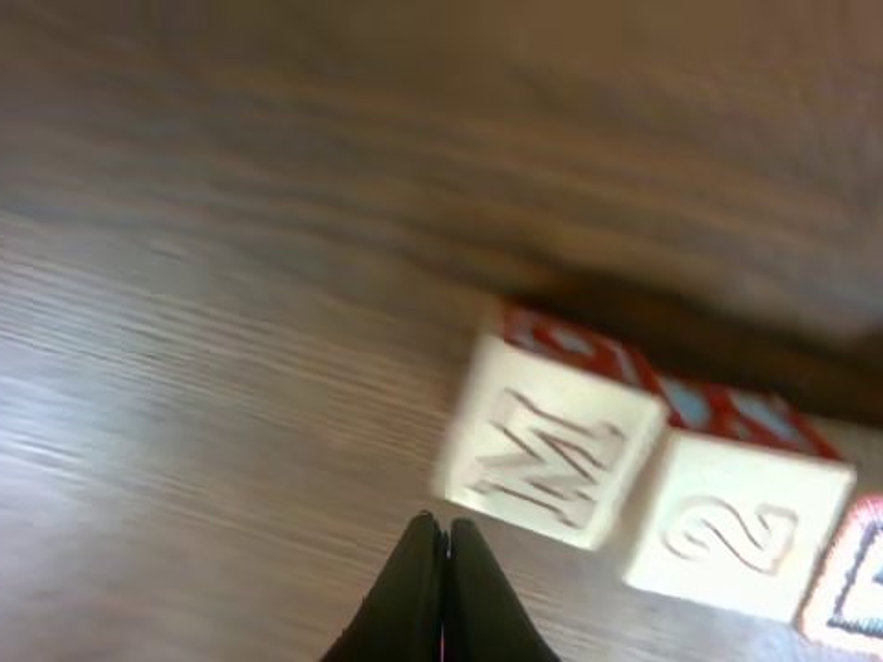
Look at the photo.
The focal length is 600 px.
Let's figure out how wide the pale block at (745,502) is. 3.0 cm
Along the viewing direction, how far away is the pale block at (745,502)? 9.7 cm
